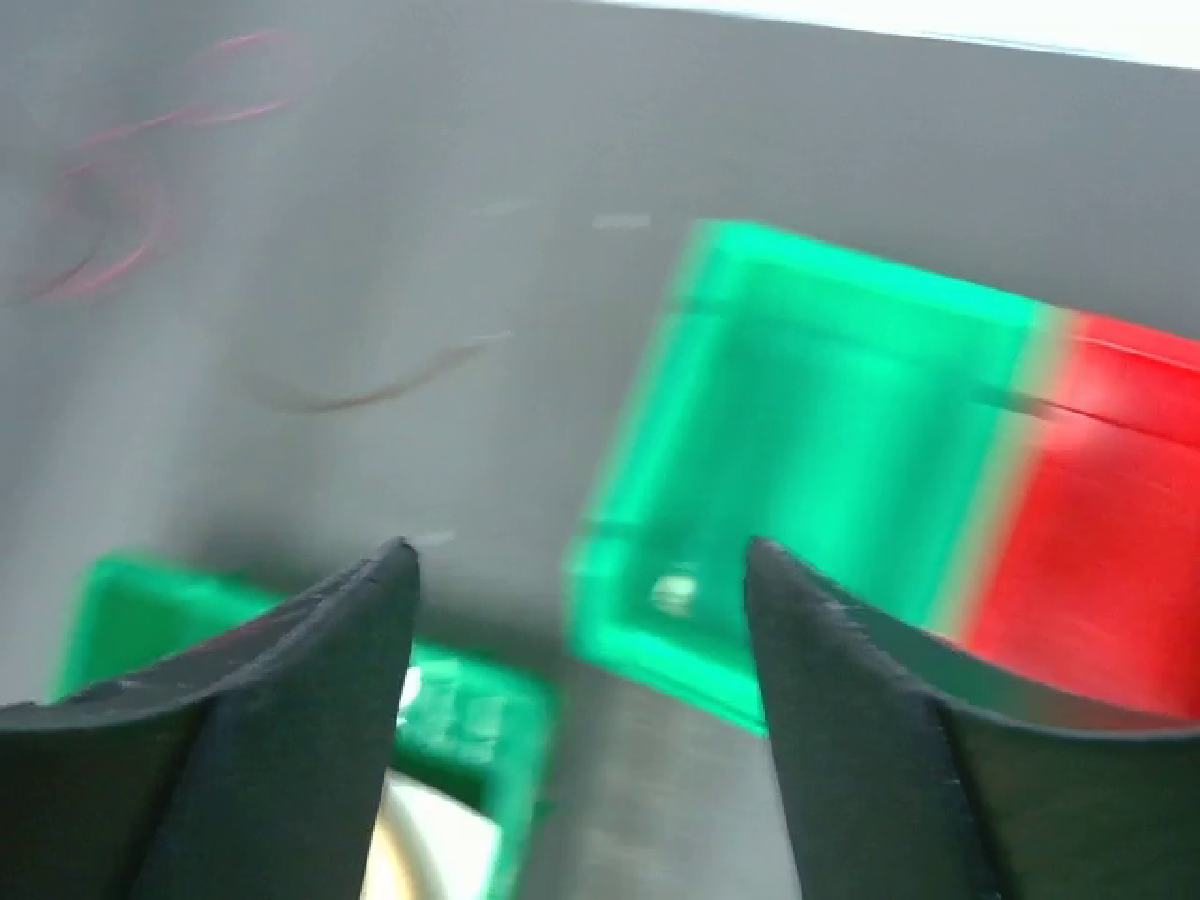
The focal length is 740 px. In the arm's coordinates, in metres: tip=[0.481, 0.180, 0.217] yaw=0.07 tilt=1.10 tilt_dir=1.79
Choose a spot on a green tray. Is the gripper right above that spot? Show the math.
Green tray: at (473, 739)
Going straight down, the gripper lands at: (698, 585)
Offset right in the image ≈ -0.107 m
Offset up in the image ≈ -0.073 m
Image right, in the arm's axes = (cos(yaw), sin(yaw)) = (cos(0.07), sin(0.07)) = (0.998, 0.070)
Image up, in the arm's axes = (-sin(yaw), cos(yaw)) = (-0.070, 0.998)
Move = offset right × image right + offset up × image up = -0.107 × (0.998, 0.070) + (-0.073) × (-0.070, 0.998) = (-0.102, -0.080) m
Target = tip + move = (0.481, 0.180) + (-0.102, -0.080) = (0.379, 0.100) m
Length of the move = √((-0.102)² + (-0.080)²) = 0.130 m
Lined up (within 0.02 m)? 0.130 ≥ 0.02, so no
